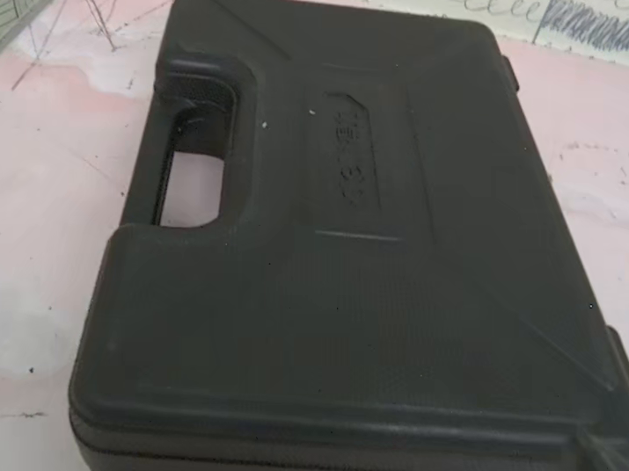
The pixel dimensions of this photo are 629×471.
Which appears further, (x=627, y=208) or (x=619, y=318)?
(x=627, y=208)

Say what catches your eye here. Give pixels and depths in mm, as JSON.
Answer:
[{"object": "shut black case", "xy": [327, 255], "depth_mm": 219}]

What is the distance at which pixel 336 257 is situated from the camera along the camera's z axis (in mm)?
218

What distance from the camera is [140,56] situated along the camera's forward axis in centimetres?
36.7

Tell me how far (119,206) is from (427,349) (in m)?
0.175

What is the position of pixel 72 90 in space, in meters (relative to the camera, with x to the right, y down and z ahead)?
(-0.147, -0.083, 0.343)

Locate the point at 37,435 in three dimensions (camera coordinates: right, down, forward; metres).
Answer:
(-0.106, 0.070, 0.232)

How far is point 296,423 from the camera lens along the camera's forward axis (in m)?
0.184

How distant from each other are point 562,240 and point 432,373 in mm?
85

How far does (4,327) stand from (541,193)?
0.770ft

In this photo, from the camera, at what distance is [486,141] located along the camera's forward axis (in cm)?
27.1

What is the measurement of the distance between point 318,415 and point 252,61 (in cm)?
16.3

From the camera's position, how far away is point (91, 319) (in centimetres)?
19.4

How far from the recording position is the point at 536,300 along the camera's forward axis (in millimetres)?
223

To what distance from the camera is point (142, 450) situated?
0.187m

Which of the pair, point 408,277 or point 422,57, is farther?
point 422,57

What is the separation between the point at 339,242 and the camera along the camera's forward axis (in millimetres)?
222

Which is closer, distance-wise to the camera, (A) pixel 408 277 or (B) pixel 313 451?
(B) pixel 313 451
